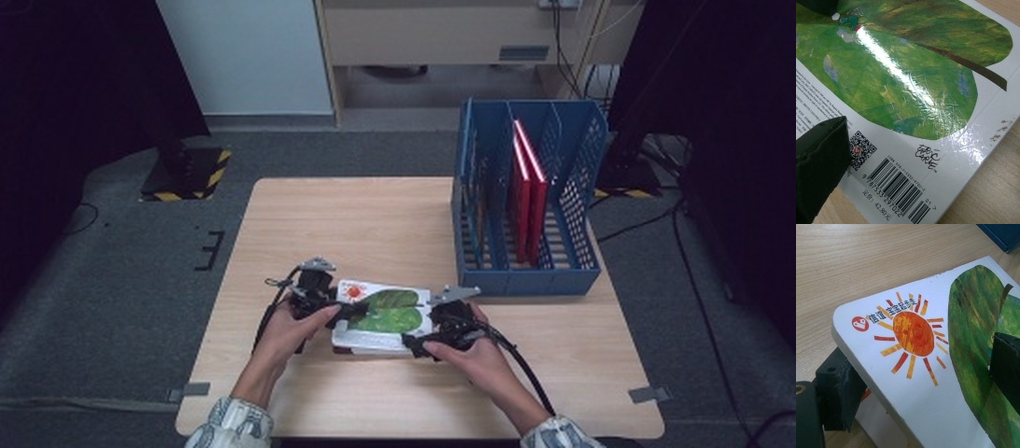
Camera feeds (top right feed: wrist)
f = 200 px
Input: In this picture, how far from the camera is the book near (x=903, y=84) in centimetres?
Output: 9.5 centimetres.
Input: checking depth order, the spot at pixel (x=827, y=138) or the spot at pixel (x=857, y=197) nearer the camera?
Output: The spot at pixel (x=827, y=138).
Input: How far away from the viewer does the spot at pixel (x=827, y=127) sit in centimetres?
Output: 7.7 centimetres.
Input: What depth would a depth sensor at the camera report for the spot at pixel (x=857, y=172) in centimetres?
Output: 9.3 centimetres.
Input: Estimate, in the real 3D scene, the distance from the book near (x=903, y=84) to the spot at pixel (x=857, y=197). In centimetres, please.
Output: 5.8 centimetres.
